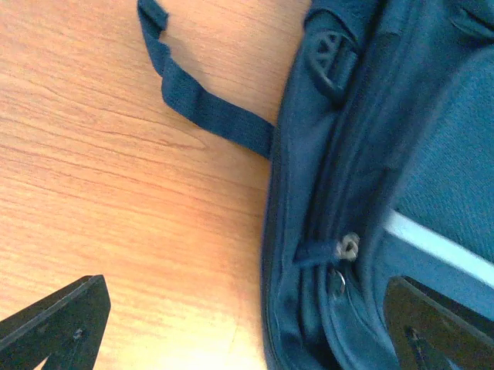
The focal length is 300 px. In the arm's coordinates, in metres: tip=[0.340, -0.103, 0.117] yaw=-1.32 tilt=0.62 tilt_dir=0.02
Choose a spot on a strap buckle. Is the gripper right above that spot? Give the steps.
Strap buckle: at (332, 55)
Going straight down, the gripper lands at: (221, 265)
Offset right in the image ≈ 0.055 m
Offset up in the image ≈ 0.117 m
Image right, in the arm's axes = (cos(yaw), sin(yaw)) = (cos(-1.32), sin(-1.32)) = (0.248, -0.969)
Image up, in the arm's axes = (-sin(yaw), cos(yaw)) = (0.969, 0.248)
Move = offset right × image right + offset up × image up = 0.055 × (0.248, -0.969) + 0.117 × (0.969, 0.248) = (0.127, -0.024) m
New position = tip + move = (0.340, -0.103) + (0.127, -0.024) = (0.467, -0.127) m
Length of the move = √(0.127² + (-0.024)²) = 0.129 m
Lined up (within 0.02 m)? 0.129 ≥ 0.02, so no
